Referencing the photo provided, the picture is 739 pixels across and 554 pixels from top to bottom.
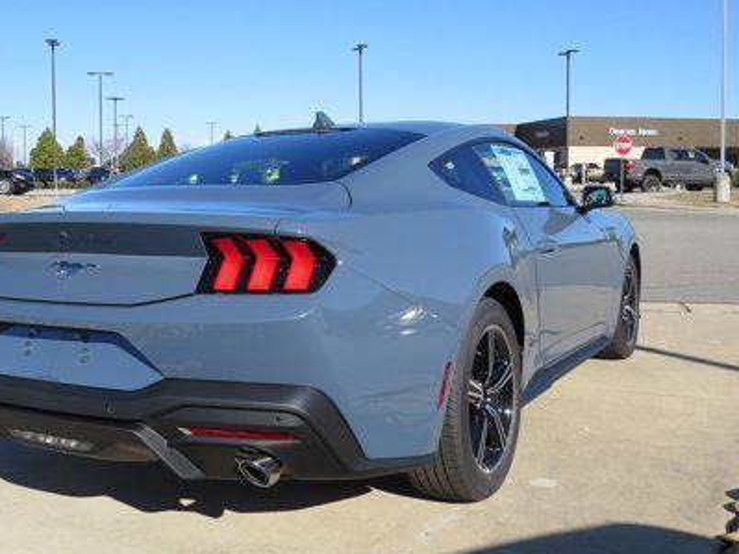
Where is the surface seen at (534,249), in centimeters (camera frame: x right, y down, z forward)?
(71, -12, 422)

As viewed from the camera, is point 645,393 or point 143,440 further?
point 645,393

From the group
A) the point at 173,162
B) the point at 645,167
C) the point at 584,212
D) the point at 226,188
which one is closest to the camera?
the point at 226,188

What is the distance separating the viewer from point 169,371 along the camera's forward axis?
2.90m

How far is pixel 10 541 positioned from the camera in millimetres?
3336

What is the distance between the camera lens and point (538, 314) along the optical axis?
13.9 feet

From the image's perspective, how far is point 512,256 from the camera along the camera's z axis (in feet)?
12.8

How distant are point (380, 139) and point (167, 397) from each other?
65.7 inches

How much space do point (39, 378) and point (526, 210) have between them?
2285 mm

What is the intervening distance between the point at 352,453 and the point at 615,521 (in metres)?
1.13

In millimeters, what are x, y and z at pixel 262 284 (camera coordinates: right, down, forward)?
(-322, 22, 2888)

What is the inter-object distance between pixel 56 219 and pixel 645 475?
2.54m

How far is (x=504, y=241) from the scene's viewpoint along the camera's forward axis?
3857 mm

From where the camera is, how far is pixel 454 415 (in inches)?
133

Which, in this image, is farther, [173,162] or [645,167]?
[645,167]

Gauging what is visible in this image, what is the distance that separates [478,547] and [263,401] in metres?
0.97

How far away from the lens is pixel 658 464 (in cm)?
419

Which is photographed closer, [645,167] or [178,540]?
[178,540]

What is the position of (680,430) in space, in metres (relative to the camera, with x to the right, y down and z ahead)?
(1.48, 0.73, 4.70)

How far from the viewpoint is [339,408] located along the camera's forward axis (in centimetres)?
292

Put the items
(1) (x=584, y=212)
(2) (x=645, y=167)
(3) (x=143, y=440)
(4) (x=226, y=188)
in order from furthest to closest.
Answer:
(2) (x=645, y=167)
(1) (x=584, y=212)
(4) (x=226, y=188)
(3) (x=143, y=440)

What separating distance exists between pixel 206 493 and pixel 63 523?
21.9 inches

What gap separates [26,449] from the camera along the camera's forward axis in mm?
4363
